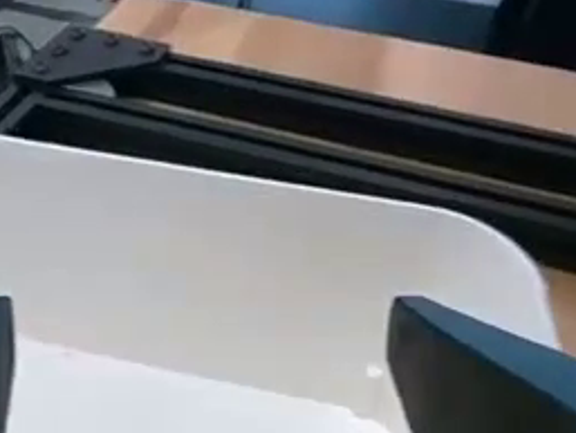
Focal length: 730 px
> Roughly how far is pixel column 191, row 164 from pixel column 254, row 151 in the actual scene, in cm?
2.9
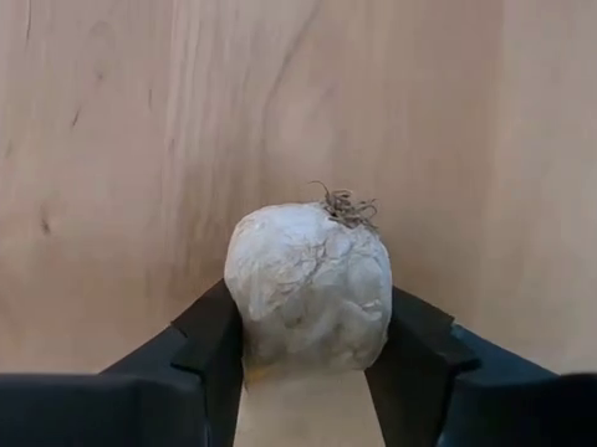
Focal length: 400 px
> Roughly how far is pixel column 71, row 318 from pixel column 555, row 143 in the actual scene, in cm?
14.4
